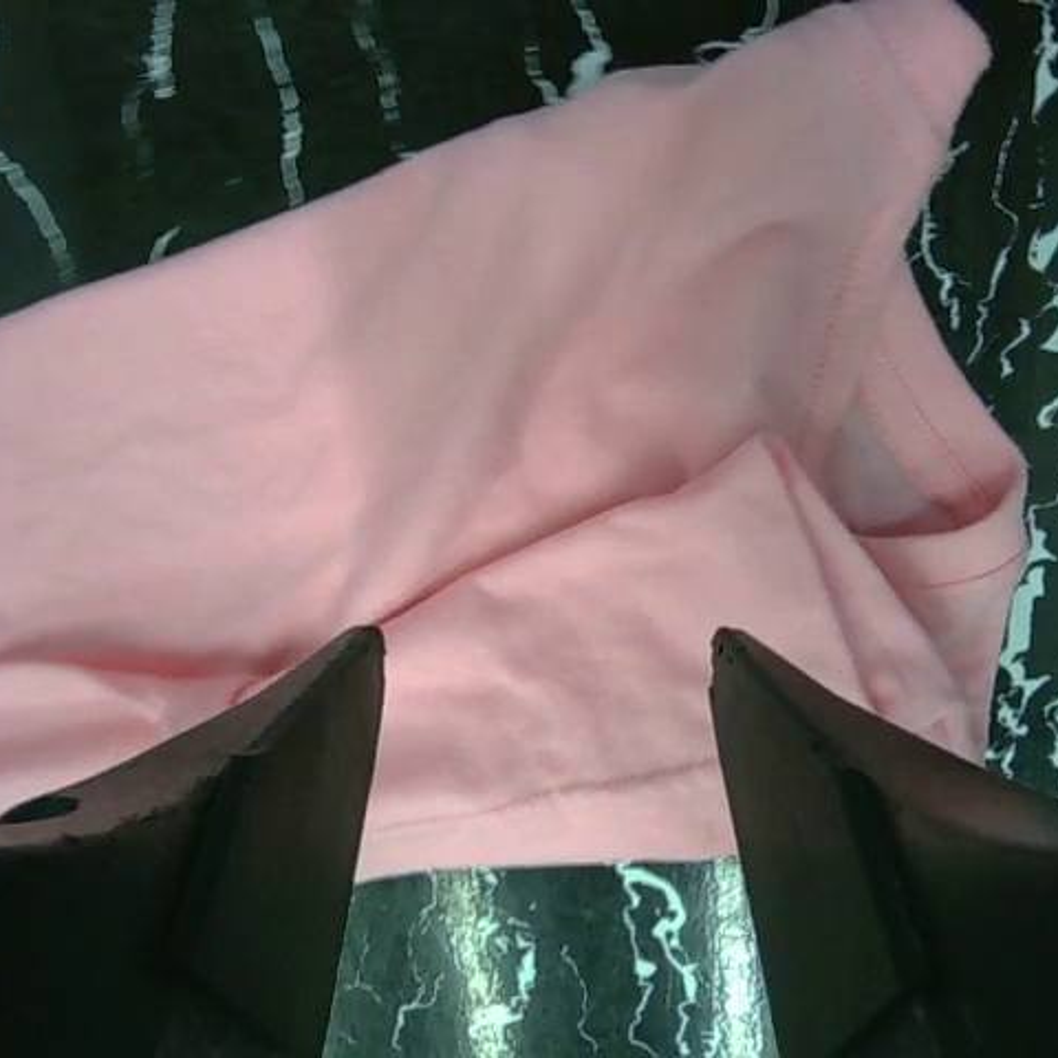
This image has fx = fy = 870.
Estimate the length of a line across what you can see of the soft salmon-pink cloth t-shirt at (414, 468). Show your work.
Real size ~ 18.3 cm
Endpoints: (388, 170), (450, 866)
Size in pixels = sqrt((450 - 388)**2 + (866 - 170)**2) = 699 px
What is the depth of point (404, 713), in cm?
23.4
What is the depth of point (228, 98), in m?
0.205
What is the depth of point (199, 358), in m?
0.224
